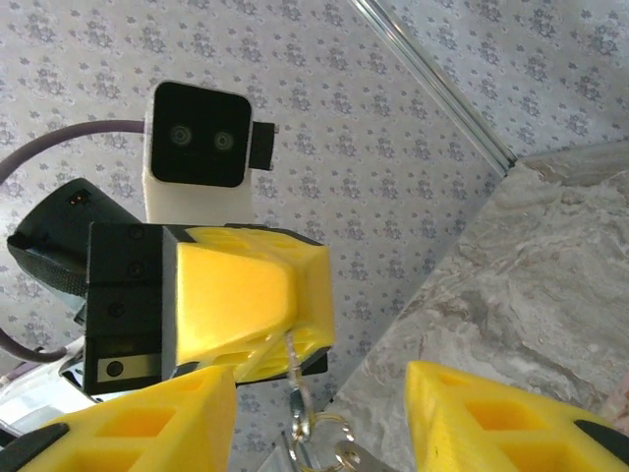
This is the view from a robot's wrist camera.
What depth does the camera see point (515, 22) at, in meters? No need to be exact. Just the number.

0.60

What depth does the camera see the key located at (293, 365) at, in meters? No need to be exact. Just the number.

0.11

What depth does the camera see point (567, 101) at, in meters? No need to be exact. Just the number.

0.65

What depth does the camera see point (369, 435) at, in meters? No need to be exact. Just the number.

0.60

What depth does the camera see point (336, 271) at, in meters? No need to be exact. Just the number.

0.80

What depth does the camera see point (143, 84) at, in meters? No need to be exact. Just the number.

0.68

